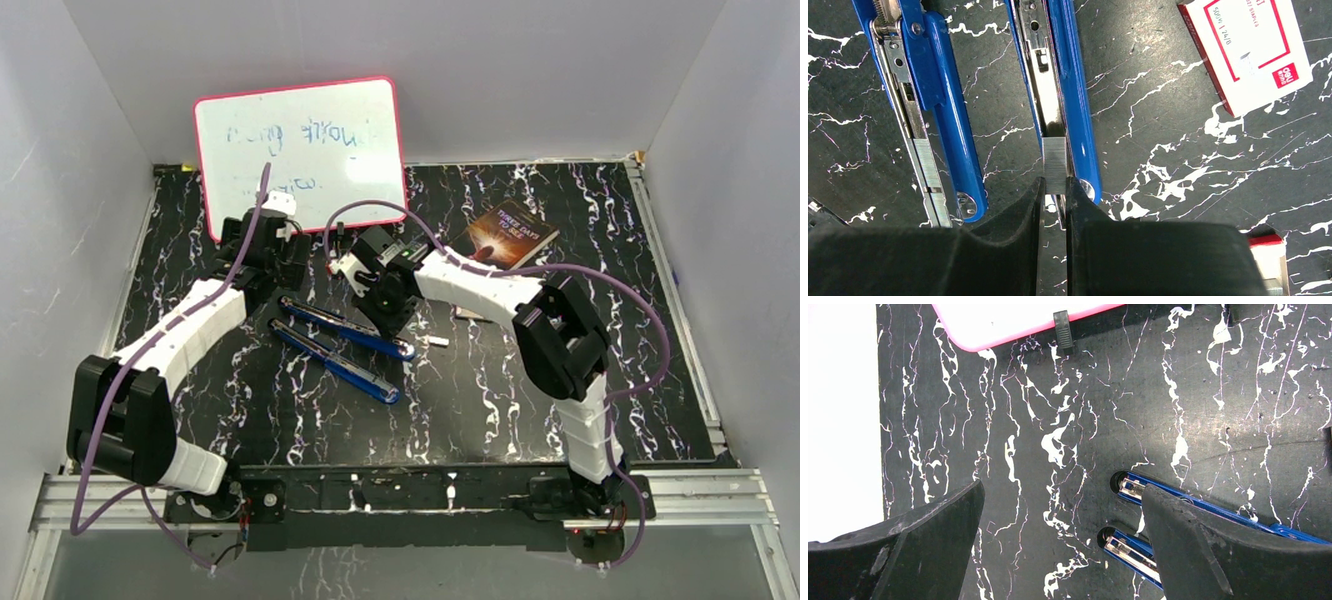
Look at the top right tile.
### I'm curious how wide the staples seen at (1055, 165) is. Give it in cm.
1.3 cm

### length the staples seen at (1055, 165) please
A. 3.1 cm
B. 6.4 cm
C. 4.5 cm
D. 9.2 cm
A

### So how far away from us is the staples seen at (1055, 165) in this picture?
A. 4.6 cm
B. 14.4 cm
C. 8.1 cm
B

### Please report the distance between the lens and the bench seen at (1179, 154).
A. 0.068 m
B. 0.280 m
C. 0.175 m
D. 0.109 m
C

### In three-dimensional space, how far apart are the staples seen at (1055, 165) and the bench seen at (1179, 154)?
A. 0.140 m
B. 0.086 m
B

